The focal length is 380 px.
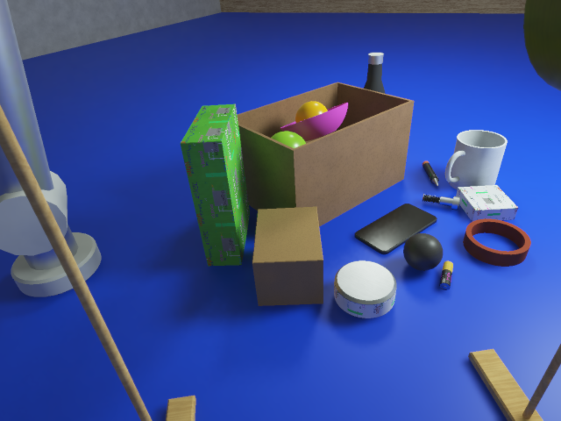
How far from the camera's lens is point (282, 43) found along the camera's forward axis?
2.133 meters

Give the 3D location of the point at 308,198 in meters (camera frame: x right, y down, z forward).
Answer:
(0.047, -0.020, 0.647)

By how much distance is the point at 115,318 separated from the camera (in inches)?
21.59

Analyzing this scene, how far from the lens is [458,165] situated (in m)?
0.750

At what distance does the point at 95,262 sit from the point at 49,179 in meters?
0.156

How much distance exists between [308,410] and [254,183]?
411mm

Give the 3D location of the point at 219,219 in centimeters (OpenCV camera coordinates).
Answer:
(-9.2, 1.4, 57.5)

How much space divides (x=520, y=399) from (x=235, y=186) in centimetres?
44.3

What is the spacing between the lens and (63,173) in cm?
95.3

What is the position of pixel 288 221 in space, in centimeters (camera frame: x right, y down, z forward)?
(1.2, 1.6, 57.7)

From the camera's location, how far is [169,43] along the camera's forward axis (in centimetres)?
237.0

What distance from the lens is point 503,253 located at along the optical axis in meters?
0.574

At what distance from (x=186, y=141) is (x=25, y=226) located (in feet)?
0.848

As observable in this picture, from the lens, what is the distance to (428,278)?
0.575 meters

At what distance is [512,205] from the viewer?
67.0cm

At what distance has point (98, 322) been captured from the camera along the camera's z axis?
0.239 meters

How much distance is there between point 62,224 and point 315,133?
439 millimetres
